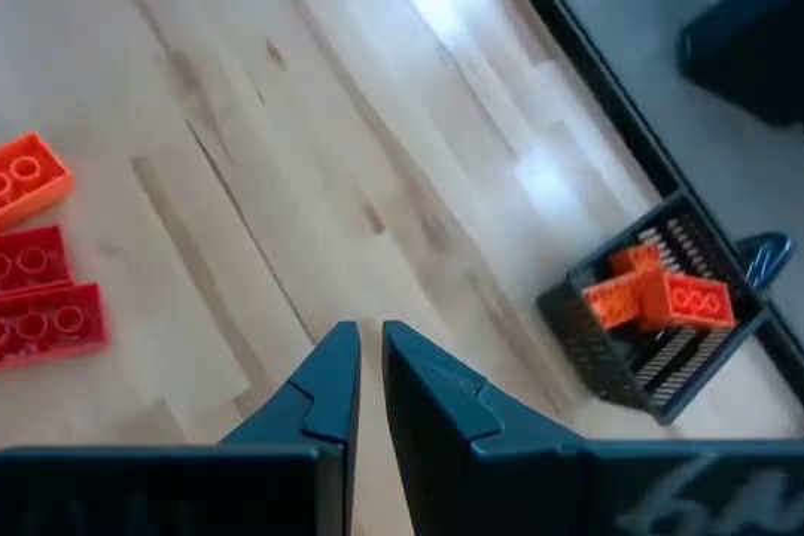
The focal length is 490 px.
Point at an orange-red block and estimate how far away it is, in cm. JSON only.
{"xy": [687, 300], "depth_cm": 34.2}
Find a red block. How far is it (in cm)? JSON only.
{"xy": [45, 326], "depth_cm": 23.4}
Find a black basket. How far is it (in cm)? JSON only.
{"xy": [654, 387], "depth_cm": 33.3}
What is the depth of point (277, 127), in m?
0.335
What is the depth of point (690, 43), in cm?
202.2
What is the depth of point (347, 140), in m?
0.349
